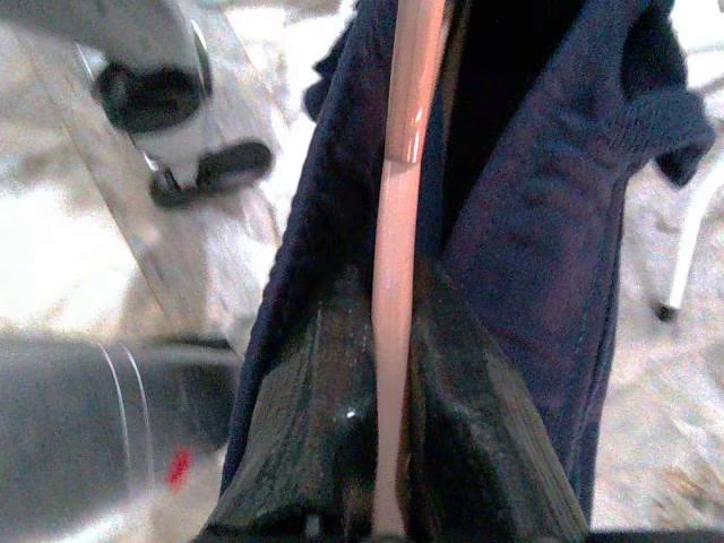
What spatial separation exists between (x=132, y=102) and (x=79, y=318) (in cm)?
43.3

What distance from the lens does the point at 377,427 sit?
0.202ft

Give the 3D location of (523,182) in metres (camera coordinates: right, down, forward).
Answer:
(0.036, -0.019, 0.101)

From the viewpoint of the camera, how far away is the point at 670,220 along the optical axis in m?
0.83

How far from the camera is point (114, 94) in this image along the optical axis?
0.38 metres

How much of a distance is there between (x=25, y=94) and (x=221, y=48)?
31.5 centimetres

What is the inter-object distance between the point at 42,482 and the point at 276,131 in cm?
65.1

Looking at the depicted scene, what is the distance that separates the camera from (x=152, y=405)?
0.24 meters

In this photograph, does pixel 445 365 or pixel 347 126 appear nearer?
pixel 445 365

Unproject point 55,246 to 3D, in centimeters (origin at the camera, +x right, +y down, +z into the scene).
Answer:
(-46.6, -3.8, 69.9)

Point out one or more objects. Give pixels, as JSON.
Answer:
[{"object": "pink hanger", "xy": [398, 170]}]

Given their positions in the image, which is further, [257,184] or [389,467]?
[257,184]

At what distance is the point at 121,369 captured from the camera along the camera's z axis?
23.4 centimetres

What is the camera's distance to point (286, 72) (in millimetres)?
769

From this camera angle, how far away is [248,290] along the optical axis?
71.9 centimetres

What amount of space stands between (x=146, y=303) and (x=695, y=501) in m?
0.95

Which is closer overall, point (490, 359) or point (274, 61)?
point (490, 359)

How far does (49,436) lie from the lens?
190mm
